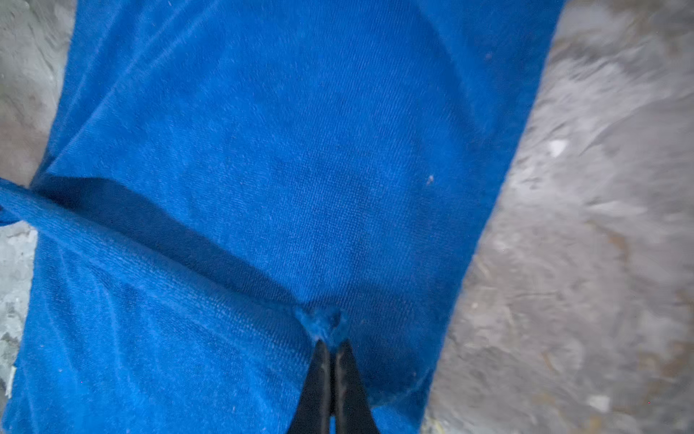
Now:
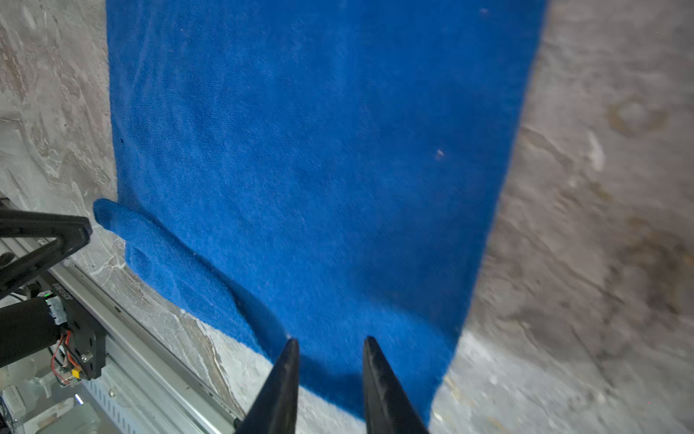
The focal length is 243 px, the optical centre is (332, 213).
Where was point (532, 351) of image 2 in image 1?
out of view
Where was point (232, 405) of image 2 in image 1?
out of view
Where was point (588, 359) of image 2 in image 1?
out of view
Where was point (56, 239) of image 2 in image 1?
out of view
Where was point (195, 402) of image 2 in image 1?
out of view
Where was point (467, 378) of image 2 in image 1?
out of view
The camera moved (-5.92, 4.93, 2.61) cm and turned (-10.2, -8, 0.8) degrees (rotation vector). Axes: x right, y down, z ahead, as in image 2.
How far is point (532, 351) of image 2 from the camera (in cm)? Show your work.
Match in image 1: out of view, so can't triangulate
Depth ≈ 10.3 cm
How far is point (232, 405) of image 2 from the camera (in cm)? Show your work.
Match in image 1: out of view, so can't triangulate
Depth ≈ 19.9 cm
